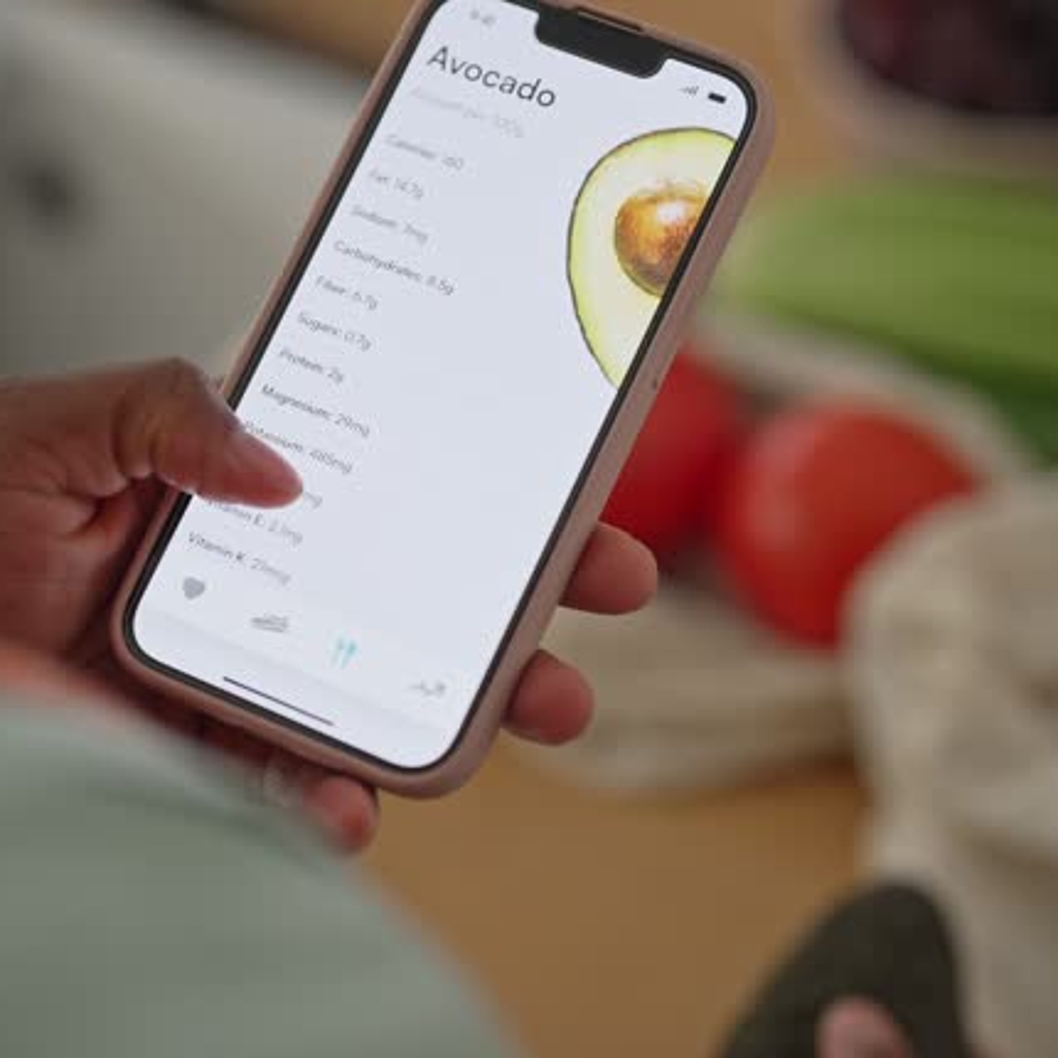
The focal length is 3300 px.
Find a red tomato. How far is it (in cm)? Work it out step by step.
Pixel: (825, 508)
Opposite edges: (739, 594), (911, 424)
Span in pixels = √((911 − 739)² + (594 − 424)²) = 242 px
Actual span ≈ 7.0 cm
Depth = focal length × actual span / span in pixels = 3300 × 7.0 / 242 = 95.5 cm
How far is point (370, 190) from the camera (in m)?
0.651
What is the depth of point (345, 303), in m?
0.646
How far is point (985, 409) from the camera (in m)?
1.001
